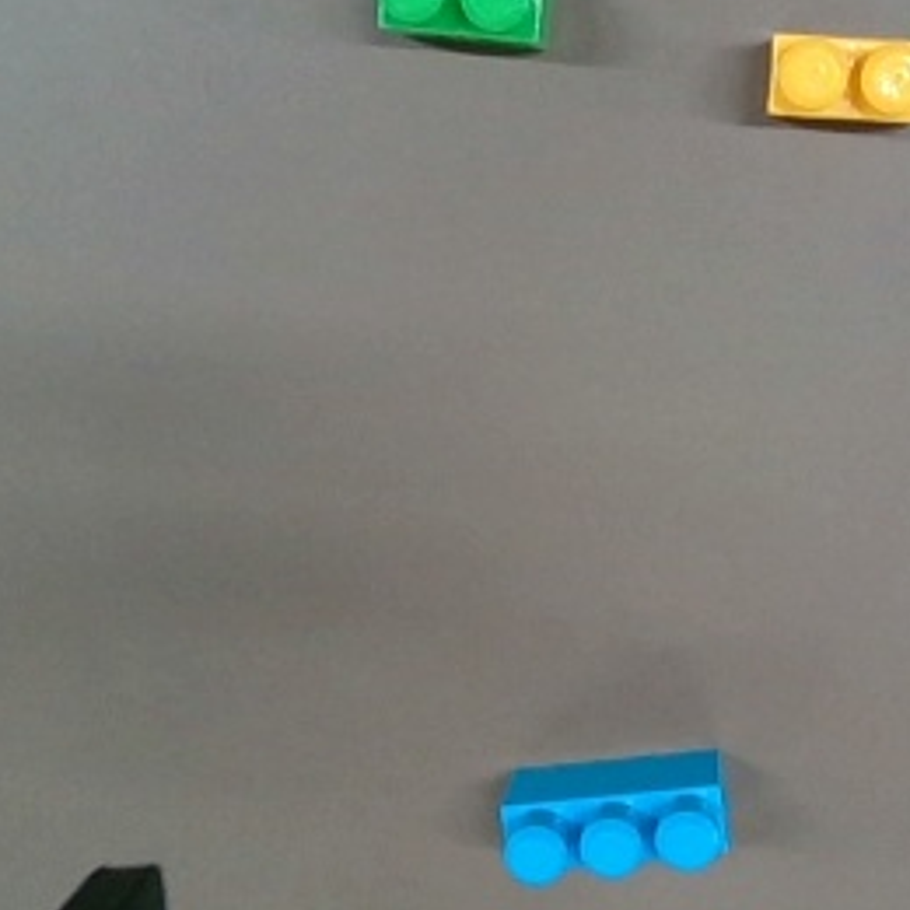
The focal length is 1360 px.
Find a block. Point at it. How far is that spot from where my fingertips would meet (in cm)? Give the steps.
Where the fingertips would meet: pixel (576, 885), depth ≈ 16.4 cm
Block: pixel (607, 813), depth ≈ 57.0 cm
Ahead = object depth - fingertip depth = 57.0 - 16.4 = 40.6 cm
Right of the fingertips ≈ -1.3 cm
Down from the fingertips ≈ 12.3 cm
Total distance = √(ahead² + right² + down²) = √(40.6² + (-1.3)² + 12.3²) = 42.4 cm
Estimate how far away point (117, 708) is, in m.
0.611
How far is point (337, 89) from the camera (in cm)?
56.5
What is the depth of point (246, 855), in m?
0.621
